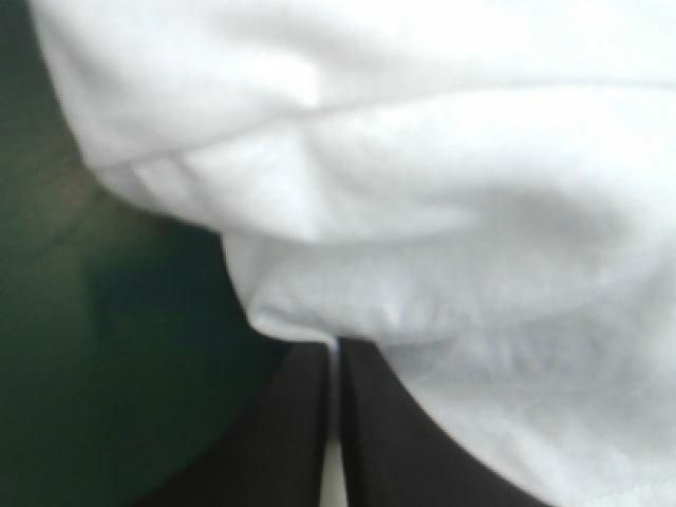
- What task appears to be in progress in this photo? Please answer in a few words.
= Handling or folding a cloth.
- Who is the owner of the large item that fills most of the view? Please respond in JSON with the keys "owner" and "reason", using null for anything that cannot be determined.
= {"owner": null, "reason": "The owner cannot be determined from the photo."}
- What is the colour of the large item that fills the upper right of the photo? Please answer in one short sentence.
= The large item is white.
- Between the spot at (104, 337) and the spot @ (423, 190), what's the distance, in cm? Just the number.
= 7
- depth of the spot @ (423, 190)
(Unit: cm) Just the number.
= 10
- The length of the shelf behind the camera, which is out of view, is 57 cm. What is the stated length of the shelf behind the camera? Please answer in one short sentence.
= The stated length of the shelf is 57 cm.
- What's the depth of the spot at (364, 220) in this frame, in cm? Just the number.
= 10
